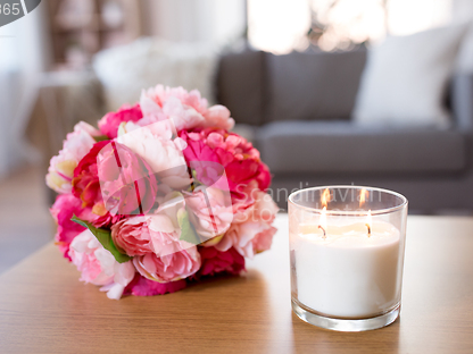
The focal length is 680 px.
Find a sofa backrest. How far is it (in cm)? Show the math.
Location: (289, 85)
Opposite edges: (216, 90), (359, 81)
Size in the image = sqrt((359 - 216)**2 + (90 - 81)**2) = 143 px
Physical size ~ 62.3 cm
Distance = focal length * physical size / size in the image = 680 * 62.3 / 143 = 296.3 cm
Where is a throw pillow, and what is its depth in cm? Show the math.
Location: (409, 79)
Opposite edges: (365, 124), (462, 25)
Size in the image = sqrt((462 - 365)**2 + (124 - 25)**2) = 139 px
Physical size ~ 54.1 cm
Distance = focal length * physical size / size in the image = 680 * 54.1 / 139 = 264.7 cm
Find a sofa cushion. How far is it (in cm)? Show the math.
Location: (359, 148)
Opposite edges: (259, 145), (466, 152)
Size in the image = sqrt((466 - 259)**2 + (152 - 145)**2) = 207 px
Physical size ~ 74.7 cm
Distance = focal length * physical size / size in the image = 680 * 74.7 / 207 = 245.4 cm
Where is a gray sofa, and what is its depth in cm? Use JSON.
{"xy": [324, 128], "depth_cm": 261.2}
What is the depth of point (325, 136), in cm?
248.2
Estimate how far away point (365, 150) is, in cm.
246.3
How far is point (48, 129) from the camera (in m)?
2.497
